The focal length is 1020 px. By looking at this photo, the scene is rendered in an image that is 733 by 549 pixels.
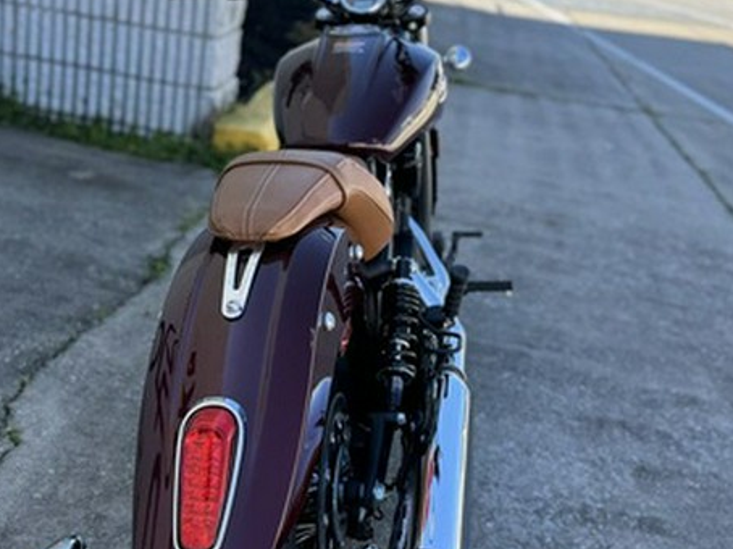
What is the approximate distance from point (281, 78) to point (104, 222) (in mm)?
1876

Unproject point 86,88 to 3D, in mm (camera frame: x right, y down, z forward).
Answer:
(-1566, -1043, 5672)

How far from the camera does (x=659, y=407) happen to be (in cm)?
373

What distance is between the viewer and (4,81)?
225 inches

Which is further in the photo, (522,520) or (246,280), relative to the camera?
(522,520)

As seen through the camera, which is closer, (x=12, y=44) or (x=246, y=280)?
(x=246, y=280)

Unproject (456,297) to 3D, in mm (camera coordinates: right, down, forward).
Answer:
(221, 57, 2524)

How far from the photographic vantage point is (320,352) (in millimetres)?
1924

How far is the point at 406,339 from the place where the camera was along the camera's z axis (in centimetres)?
232

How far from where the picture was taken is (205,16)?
5.46 meters

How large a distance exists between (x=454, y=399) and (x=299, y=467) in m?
0.64

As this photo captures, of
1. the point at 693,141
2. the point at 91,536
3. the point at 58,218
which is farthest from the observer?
the point at 693,141

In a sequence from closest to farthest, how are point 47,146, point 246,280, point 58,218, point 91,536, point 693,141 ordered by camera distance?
point 246,280, point 91,536, point 58,218, point 47,146, point 693,141

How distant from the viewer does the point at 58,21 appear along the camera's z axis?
219 inches

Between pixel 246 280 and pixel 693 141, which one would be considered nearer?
pixel 246 280

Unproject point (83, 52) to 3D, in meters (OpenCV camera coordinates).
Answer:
(-1.56, -1.23, 5.60)

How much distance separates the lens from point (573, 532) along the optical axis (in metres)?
2.93

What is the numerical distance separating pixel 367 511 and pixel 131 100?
13.3 ft

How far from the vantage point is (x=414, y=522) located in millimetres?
1966

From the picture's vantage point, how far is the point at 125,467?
9.57ft

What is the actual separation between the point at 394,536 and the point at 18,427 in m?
1.51

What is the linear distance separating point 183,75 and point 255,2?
3.17 m

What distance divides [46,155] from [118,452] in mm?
2807
